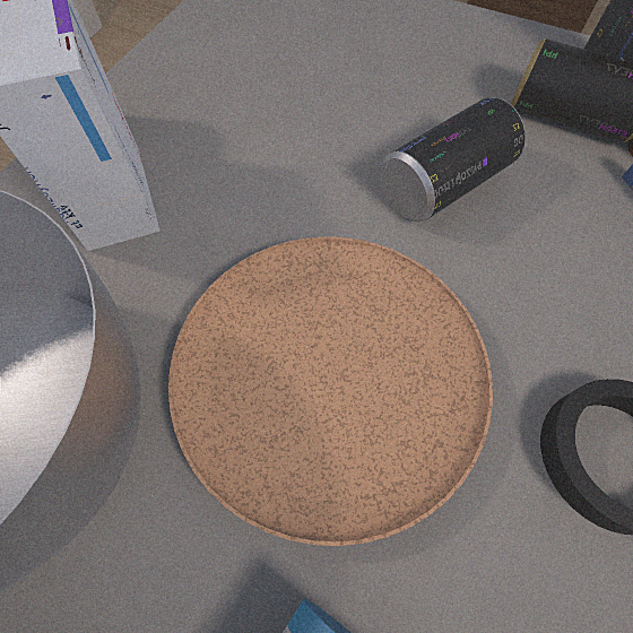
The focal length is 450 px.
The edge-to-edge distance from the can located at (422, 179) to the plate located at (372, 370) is 1.6 inches.
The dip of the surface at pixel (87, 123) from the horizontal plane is 90°.
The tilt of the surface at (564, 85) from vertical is 32°.
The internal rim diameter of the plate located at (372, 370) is 9.2 inches.
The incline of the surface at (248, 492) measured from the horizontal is 20°.
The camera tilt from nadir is 27°.
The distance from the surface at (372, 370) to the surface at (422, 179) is 6.3 inches.
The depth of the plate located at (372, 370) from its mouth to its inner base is 0.5 inches.
